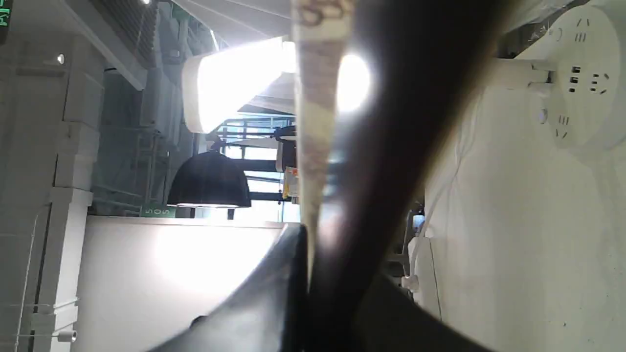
[request] How much distance separates the camera from the surface at (32, 228)? Tell me briefly.
[reply] Maybe 3.94 m.
[request] By what amount is the surface at (103, 242) deeper than the surface at (564, 164)? Answer in a sentence.
[reply] It's 3.97 m farther away.
[request] What's the camera depth reading for the surface at (155, 324)? Answer in a sentence.
[reply] I'd estimate 4.06 m.
[request] How far off is the surface at (69, 249) from whoever took this picture? Answer in a sentence.
[reply] The camera is 4.10 m from the surface at (69, 249).
[request] Compute the depth of the surface at (39, 300) in camera coordinates. Answer in a sentence.
[reply] It's roughly 3.85 m from the lens.
[request] Estimate the distance from the camera to the surface at (478, 125). Tell me briefly.
[reply] Roughly 0.74 m from the viewpoint.
[request] distance from the surface at (103, 242) to the surface at (155, 324)? Tell me briefly.
[reply] Straight line: 1.02 m.
